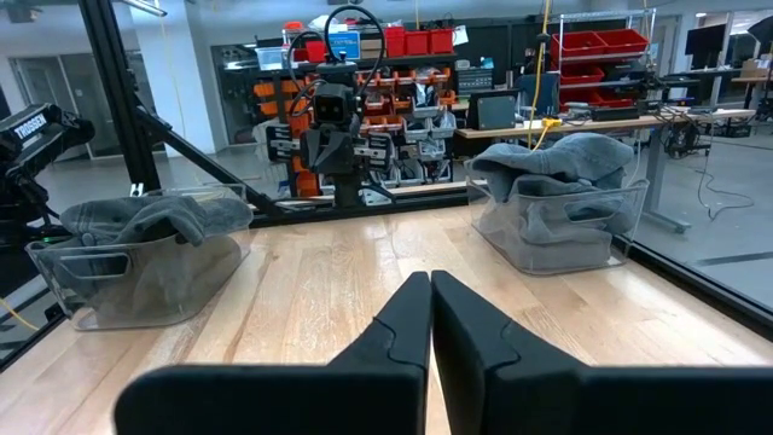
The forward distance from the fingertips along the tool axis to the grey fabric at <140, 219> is 29.2cm.
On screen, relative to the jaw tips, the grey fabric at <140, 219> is higher.
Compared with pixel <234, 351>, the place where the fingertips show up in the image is higher.
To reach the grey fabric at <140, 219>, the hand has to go left.
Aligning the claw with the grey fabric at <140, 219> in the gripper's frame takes 28.1cm to the left and 9.0cm down.
